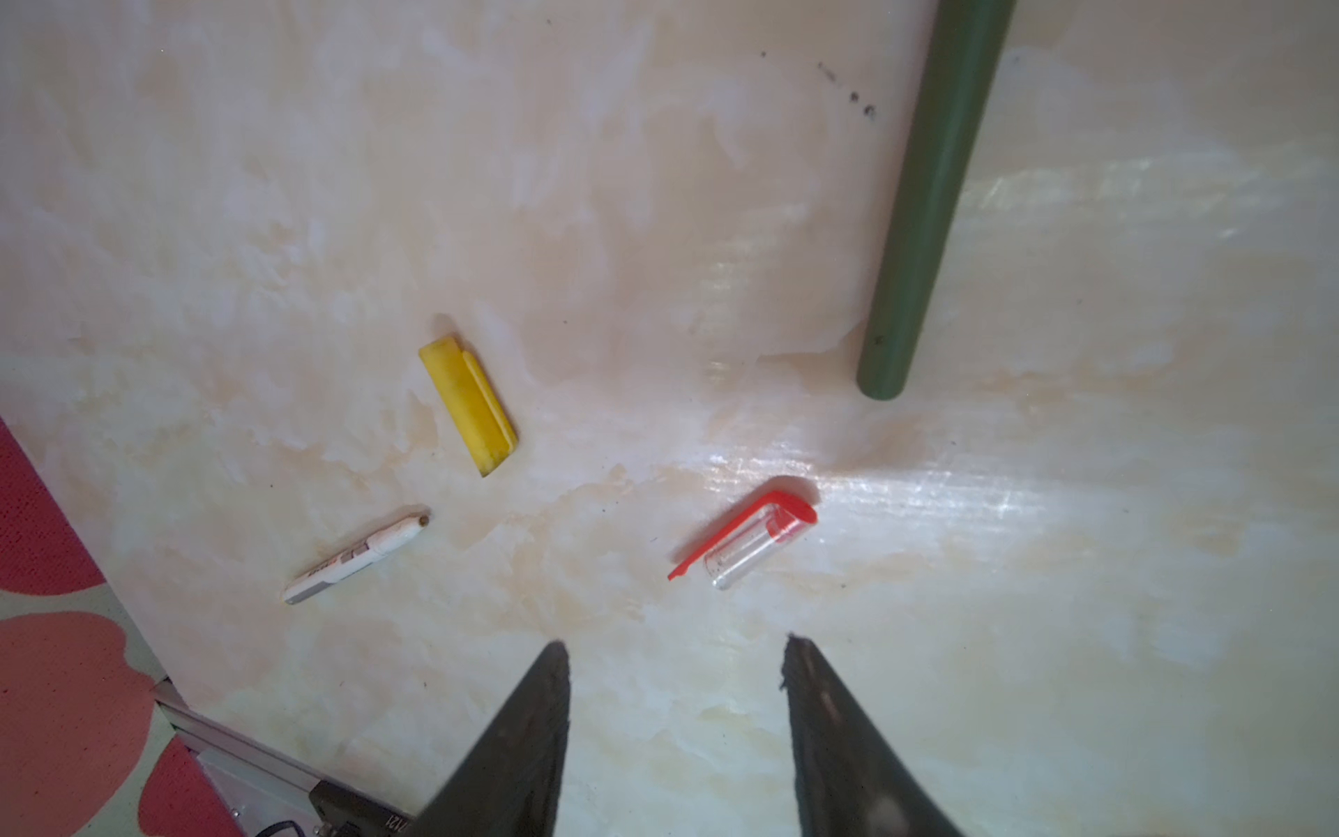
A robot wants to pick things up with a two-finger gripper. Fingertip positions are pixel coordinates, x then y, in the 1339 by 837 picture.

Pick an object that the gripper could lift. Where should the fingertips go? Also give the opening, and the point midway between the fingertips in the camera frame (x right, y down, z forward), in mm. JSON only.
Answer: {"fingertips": [[448, 432], [523, 367]], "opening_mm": 43, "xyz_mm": [-61, 0, 152]}

